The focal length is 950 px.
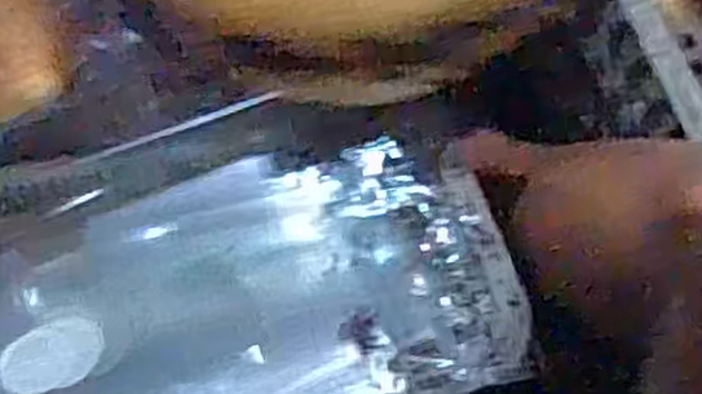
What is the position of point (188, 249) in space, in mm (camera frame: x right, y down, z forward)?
(-85, 28, 490)

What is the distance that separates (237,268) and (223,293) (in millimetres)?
15

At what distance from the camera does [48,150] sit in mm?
465

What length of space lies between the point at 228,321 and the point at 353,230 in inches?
3.17

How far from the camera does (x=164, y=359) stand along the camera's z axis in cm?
48.5

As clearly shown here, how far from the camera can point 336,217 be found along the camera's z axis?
49.4 centimetres

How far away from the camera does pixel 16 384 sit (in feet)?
1.51

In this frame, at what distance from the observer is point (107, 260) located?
1.573 feet

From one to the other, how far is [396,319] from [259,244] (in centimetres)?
8.1

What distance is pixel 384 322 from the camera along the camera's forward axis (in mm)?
486

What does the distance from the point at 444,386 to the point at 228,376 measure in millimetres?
111

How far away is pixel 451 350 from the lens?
49.4 cm

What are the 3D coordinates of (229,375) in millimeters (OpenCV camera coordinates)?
(-63, 93, 487)

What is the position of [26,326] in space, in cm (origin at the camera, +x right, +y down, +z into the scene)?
(-16.3, 6.5, 46.5)

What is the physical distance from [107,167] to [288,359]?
0.14m

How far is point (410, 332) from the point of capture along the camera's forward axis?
489 millimetres

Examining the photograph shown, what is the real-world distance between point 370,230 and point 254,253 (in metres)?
0.06

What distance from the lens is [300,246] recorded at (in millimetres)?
493
